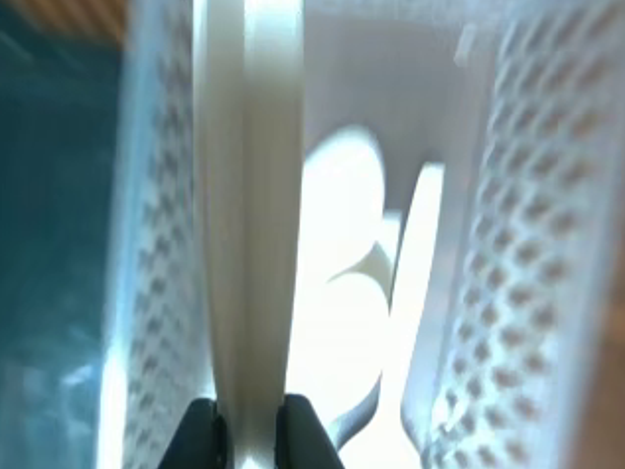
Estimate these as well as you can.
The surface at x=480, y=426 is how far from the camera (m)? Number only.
0.270

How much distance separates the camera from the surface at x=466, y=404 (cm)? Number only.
26.6

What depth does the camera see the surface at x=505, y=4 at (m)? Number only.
0.235

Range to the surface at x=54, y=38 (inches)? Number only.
9.5

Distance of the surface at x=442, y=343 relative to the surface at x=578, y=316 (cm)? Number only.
5.3

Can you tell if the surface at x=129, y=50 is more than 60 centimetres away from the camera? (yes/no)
No.

